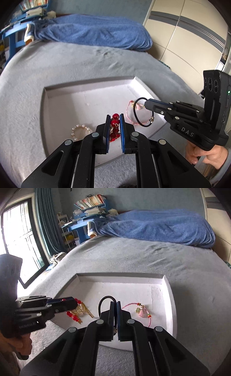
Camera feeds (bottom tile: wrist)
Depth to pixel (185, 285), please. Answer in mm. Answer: ~213 millimetres
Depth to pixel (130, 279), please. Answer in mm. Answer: ~251 millimetres
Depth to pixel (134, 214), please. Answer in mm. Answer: ~812 millimetres
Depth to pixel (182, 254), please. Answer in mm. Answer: ~379 millimetres
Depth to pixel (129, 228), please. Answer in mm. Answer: ~749 millimetres
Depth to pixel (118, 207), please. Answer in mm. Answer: ~1176 millimetres
